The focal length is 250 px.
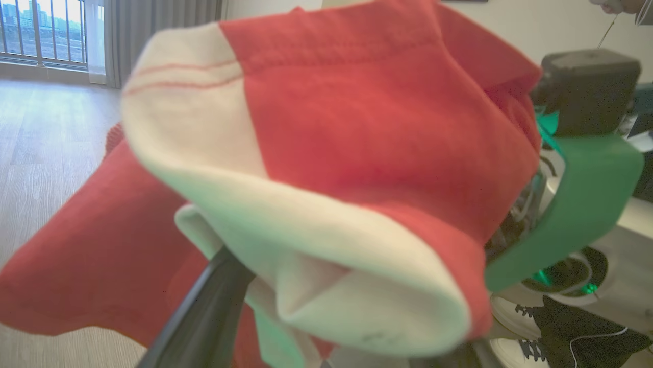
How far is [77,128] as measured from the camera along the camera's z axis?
147.9 cm

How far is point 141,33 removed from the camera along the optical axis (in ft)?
8.885

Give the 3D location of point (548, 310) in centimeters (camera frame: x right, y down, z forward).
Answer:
(65.5, 39.3, 69.5)

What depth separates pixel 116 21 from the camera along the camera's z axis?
2514 mm

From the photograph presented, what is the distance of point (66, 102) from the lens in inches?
72.60

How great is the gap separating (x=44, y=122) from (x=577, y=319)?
2576 millimetres

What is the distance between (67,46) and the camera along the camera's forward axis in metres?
2.420

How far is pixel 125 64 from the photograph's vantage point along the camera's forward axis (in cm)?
269.0

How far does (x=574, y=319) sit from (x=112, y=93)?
3514mm

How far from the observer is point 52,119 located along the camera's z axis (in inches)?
59.01

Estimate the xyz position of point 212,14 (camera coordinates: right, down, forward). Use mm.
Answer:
(-1450, -2102, 3171)

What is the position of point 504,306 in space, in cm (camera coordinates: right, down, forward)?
(64.6, 46.8, 86.5)

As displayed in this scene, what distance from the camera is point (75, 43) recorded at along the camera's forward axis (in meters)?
2.457

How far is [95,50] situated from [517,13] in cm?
383.1

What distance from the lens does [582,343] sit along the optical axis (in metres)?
0.574
